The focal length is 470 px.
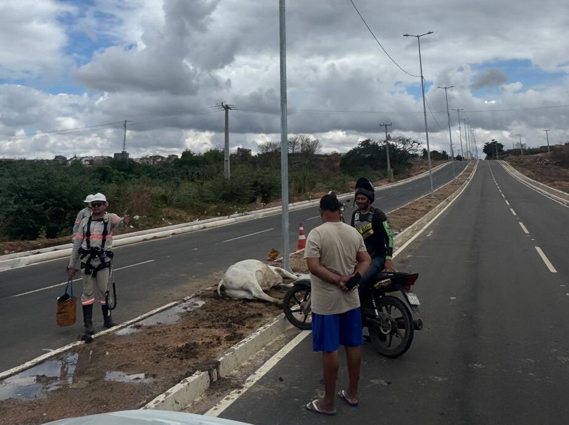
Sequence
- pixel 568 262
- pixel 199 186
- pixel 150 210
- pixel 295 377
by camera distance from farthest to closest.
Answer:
pixel 199 186 → pixel 150 210 → pixel 568 262 → pixel 295 377

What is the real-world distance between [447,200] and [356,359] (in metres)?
31.1

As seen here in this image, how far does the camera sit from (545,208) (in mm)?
26926

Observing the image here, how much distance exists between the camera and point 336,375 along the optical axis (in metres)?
3.88

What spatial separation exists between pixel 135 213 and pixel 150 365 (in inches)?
791

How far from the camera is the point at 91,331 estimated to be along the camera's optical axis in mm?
6018

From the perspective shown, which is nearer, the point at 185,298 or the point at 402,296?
the point at 402,296

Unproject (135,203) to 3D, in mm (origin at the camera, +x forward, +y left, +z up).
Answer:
(24581, 7725, 447)

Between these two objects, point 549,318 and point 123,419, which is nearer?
point 123,419

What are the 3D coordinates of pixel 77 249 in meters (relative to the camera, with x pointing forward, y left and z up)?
(6.01, 2.63, -0.48)

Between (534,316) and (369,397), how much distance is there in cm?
359

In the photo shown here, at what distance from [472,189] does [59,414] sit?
152 ft

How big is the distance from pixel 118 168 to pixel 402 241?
164ft

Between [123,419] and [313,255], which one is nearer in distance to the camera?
[123,419]

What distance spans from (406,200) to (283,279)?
97.1ft

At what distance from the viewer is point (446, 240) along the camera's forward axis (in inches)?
595

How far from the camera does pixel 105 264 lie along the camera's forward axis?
239 inches

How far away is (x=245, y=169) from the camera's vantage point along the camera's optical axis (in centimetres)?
3698

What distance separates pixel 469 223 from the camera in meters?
20.1

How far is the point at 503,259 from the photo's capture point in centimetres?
1151

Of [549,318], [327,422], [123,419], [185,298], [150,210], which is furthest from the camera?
[150,210]

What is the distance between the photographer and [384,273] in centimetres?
530

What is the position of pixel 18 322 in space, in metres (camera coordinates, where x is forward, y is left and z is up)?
(7.20, 4.04, -1.67)
